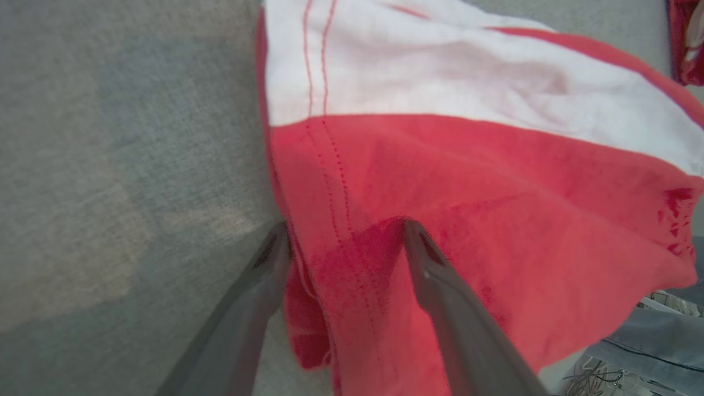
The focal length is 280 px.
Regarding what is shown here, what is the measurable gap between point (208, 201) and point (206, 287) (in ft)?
0.093

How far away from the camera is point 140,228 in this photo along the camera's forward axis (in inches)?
3.10

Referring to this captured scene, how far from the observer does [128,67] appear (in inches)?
2.93

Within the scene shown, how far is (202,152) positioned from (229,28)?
0.039 meters

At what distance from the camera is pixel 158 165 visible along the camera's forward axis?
0.261 feet

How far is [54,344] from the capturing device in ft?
0.230

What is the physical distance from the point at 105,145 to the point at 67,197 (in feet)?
0.055

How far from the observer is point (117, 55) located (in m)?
0.073

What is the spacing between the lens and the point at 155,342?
0.083m

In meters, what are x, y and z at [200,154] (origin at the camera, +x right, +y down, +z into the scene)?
(-0.046, -0.013, 0.085)

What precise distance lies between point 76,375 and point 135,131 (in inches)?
2.84

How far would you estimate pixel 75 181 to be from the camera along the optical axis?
0.071 meters

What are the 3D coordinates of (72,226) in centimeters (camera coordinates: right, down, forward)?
(-7.5, 0.8, 7.1)

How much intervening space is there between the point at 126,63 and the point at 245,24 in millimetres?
36

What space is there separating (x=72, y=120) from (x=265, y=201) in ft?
0.179

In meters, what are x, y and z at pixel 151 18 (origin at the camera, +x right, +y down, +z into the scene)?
(-0.056, -0.050, 0.076)

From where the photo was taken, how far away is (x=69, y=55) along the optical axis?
6.8 centimetres

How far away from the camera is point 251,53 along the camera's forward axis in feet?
0.295
